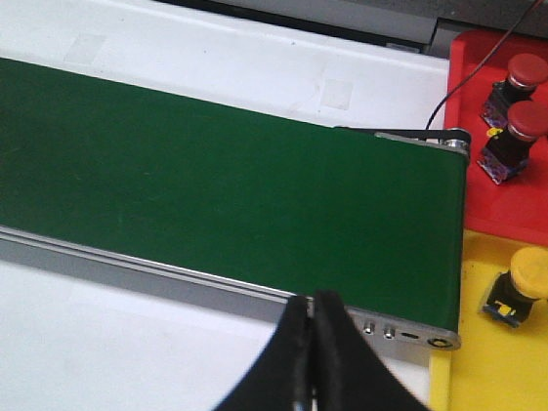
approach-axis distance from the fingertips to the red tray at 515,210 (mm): 316
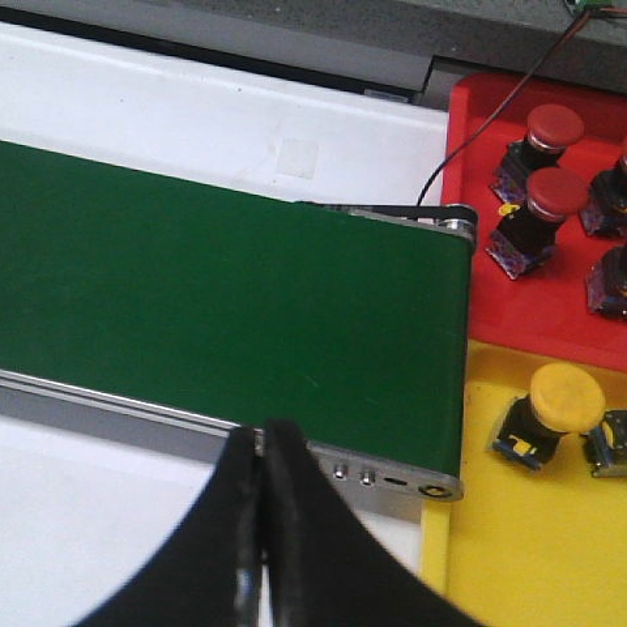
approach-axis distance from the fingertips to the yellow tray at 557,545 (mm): 195
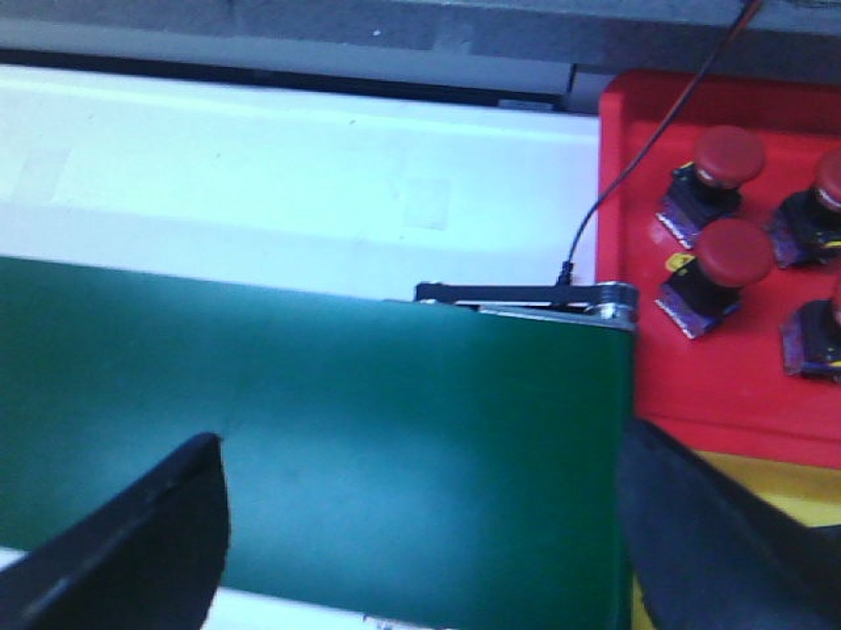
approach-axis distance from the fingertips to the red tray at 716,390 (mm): 233
